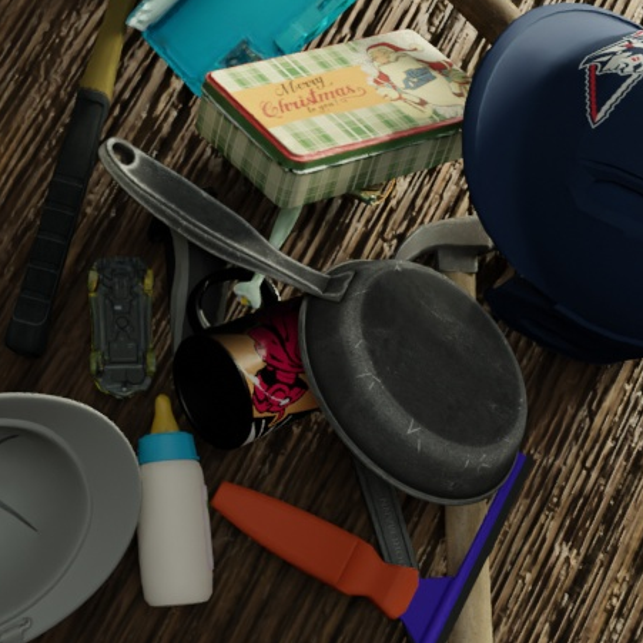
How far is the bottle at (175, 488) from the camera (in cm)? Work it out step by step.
Edge pixels: (163, 394), (178, 606)
Physical size across the view ≈ 14.9 cm
Apparent size = √((178 − 163)² + (606 − 394)²) = 213 px
Focal length ≈ 1310 px
Distance from the camera = focal length × physical size / apparent size = 1310 × 14.9 / 213 = 91.6 cm
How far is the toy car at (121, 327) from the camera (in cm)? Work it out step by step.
Edge pixels: (120, 256), (122, 398)
Physical size across the view ≈ 10.3 cm
Apparent size = √((122 − 120)² + (398 − 256)²) = 142 px
Distance from the camera = focal length × physical size / apparent size = 1310 × 10.3 / 142 = 95.0 cm
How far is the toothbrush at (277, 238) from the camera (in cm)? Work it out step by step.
Edge pixels: (302, 206), (244, 305)
Physical size across the view ≈ 8.2 cm
Apparent size = √((302 − 244)² + (305 − 206)²) = 115 px
Distance from the camera = focal length × physical size / apparent size = 1310 × 8.2 / 115 = 93.4 cm
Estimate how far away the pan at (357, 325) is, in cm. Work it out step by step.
Edge pixels: (123, 139), (441, 503)
Physical size across the view ≈ 32.6 cm
Apparent size = √((441 − 123)² + (503 − 139)²) = 483 px
Distance from the camera = focal length × physical size / apparent size = 1310 × 32.6 / 483 = 88.4 cm
